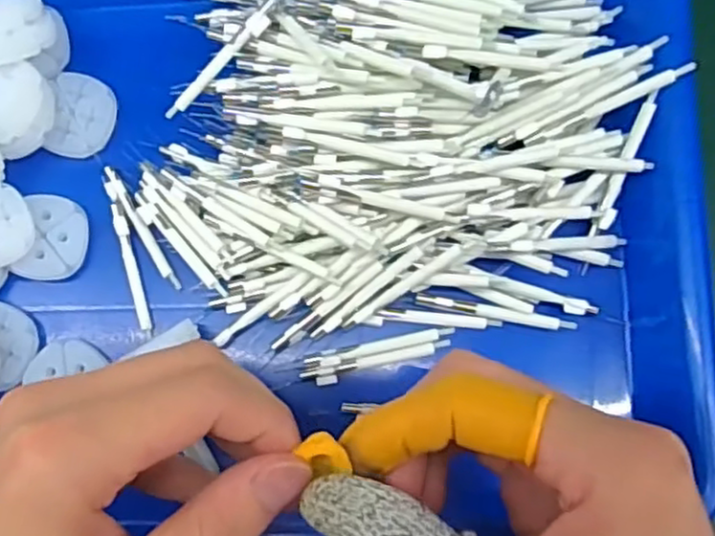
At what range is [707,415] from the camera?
0.858ft

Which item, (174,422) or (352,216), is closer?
(174,422)

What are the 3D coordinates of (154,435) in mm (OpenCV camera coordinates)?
(-51, 42, 165)

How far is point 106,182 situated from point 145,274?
42 mm

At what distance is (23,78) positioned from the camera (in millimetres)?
262

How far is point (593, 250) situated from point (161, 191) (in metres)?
0.170

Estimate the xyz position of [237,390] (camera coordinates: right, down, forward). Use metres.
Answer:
(-0.032, 0.032, 0.177)

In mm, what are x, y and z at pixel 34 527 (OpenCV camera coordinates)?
(-77, 62, 151)

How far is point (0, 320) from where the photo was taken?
263 mm

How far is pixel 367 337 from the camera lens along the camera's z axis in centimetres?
27.8

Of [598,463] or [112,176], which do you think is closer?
[598,463]

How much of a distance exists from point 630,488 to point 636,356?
0.123 meters

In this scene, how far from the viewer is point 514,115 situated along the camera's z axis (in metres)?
0.278

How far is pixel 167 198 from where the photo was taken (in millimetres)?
269

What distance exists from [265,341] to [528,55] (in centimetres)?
14.7

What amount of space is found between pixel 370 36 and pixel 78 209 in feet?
0.432

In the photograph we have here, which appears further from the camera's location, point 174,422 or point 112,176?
point 112,176

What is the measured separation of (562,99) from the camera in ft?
0.912

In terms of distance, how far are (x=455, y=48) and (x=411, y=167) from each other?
0.045m

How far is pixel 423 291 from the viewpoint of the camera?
27.8 cm

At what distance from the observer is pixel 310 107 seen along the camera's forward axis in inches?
10.34
